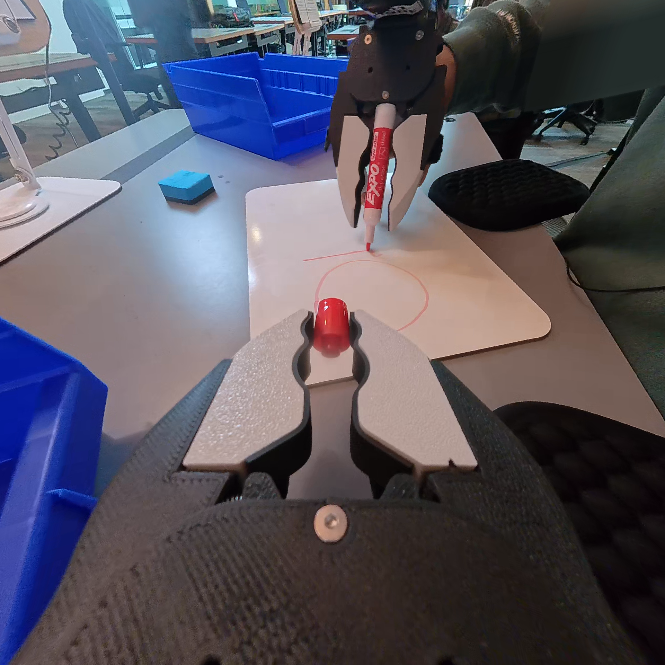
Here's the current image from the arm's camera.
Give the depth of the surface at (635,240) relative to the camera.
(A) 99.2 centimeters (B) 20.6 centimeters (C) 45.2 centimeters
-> B
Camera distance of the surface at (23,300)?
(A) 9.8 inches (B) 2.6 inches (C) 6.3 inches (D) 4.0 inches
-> A
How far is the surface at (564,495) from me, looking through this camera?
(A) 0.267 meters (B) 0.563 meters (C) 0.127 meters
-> C
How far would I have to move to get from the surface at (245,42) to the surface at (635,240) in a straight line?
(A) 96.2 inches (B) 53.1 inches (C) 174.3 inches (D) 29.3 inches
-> C
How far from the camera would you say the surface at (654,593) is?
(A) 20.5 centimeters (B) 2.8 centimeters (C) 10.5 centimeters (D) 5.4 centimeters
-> C
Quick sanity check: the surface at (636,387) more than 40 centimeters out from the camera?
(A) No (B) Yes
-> A
